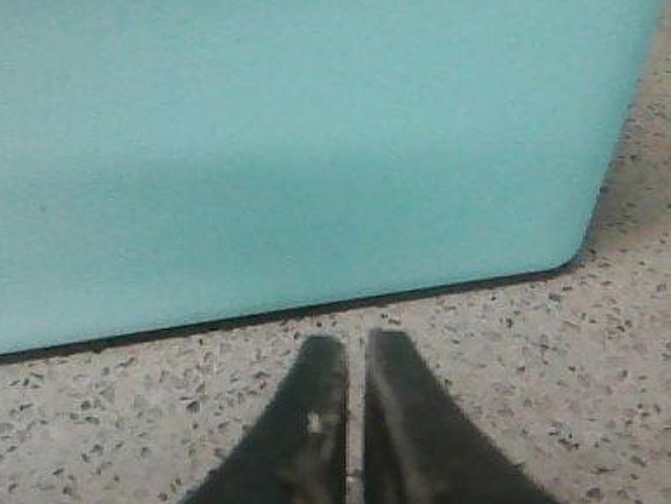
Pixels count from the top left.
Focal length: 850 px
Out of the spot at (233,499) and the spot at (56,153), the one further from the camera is the spot at (56,153).
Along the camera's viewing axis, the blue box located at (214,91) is 0.143 m out.
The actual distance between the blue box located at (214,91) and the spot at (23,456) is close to 0.078 m.
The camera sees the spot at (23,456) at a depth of 0.164 m.
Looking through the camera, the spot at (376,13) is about 0.139 m away.
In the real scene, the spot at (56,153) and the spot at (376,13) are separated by 0.059 m, point to point.
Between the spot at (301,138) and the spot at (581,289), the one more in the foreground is the spot at (301,138).
